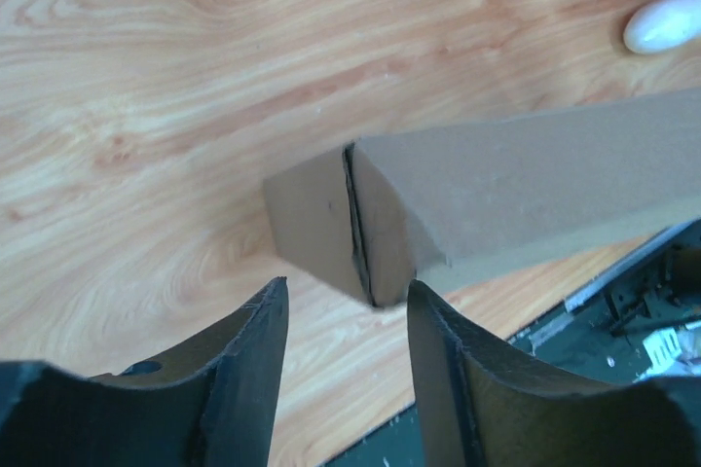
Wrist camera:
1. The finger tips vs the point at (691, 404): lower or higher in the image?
Higher
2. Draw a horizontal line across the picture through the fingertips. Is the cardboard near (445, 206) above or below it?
Above
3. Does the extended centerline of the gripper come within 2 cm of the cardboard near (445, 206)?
Nope
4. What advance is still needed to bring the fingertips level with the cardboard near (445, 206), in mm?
24 mm
